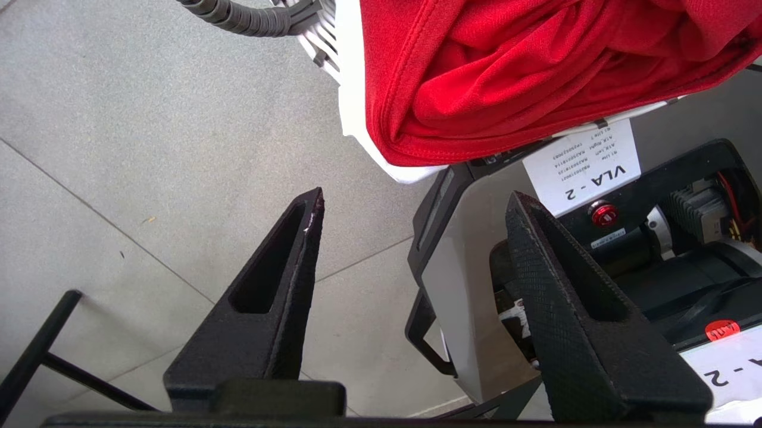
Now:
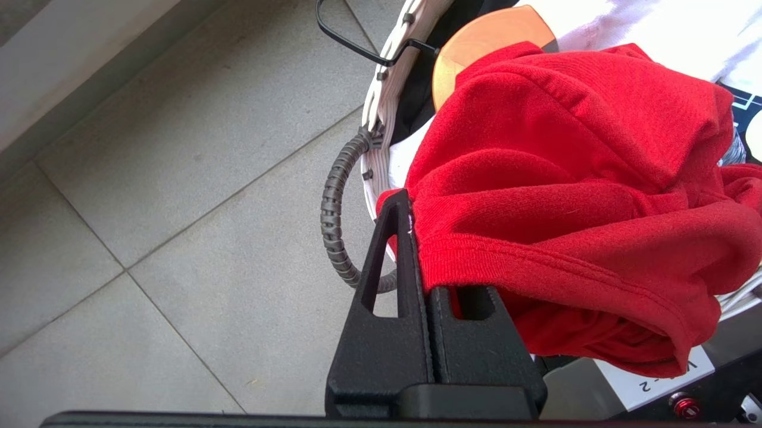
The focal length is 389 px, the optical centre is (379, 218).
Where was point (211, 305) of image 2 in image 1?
[71, 129]
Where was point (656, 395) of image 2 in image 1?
[579, 202]
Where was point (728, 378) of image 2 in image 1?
[648, 184]
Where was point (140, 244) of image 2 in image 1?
out of view
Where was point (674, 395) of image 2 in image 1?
[594, 203]
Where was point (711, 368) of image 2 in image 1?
[637, 174]
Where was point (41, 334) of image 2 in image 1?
out of view
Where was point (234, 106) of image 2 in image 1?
out of view
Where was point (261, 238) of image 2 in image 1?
[120, 34]
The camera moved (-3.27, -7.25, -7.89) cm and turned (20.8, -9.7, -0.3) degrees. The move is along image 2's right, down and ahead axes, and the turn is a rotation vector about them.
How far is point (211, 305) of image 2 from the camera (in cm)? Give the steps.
Same point in image 1: (71, 129)
Lens distortion: small
With the camera's turn undone = (71, 129) rotated by (-20.8, 9.7, 0.3) degrees = (170, 273)
Parallax in x = 170 - 211 = -41 px
Pixels from centre = 170 - 379 = -209 px
Depth = (focal length * move right - pixels from centre * move ahead) / parallax = (389 * (-3.27) - (-209) * (-7.89)) / (-41) = (-1272.03 - 1649.01) / (-41) = -2921.04 / (-41) = 71.2 cm
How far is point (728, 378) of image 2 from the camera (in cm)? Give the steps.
Same point in image 1: (648, 184)
Lens distortion: small
With the camera's turn undone = (648, 184) rotated by (-20.8, 9.7, 0.3) degrees = (773, 336)
Parallax in x = 773 - 728 = 45 px
Pixels from centre = 773 - 379 = 394 px
Depth = (focal length * move right - pixels from centre * move ahead) / parallax = (389 * (-3.27) - 394 * (-7.89)) / 45 = (-1272.03 - (-3108.66)) / 45 = 1836.63 / 45 = 40.8 cm
